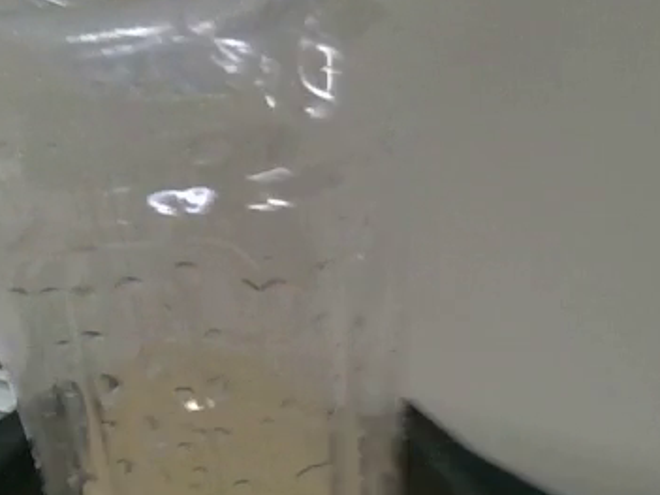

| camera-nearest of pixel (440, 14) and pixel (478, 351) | pixel (440, 14) |
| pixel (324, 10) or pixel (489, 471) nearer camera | pixel (489, 471) |
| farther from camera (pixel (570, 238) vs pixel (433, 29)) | pixel (570, 238) |
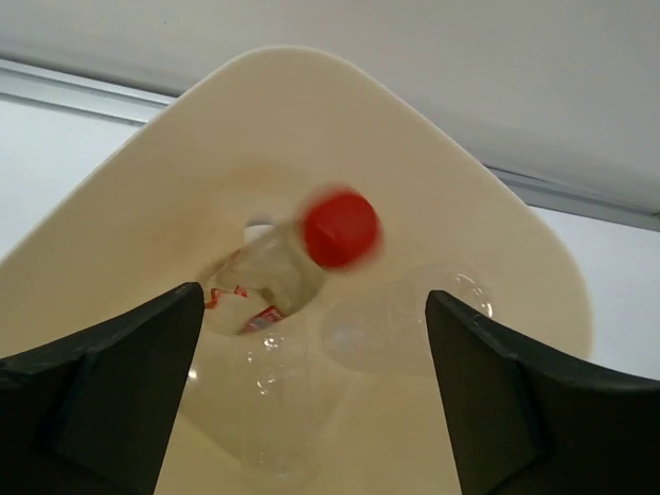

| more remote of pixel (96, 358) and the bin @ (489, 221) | the bin @ (489, 221) |
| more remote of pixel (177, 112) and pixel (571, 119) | pixel (571, 119) |
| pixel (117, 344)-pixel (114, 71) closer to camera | pixel (117, 344) |
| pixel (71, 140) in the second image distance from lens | 41.6 cm |
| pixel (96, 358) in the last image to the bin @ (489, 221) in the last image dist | 18.6 cm |
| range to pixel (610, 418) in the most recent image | 5.3 cm |
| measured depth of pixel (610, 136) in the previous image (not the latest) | 41.8 cm |
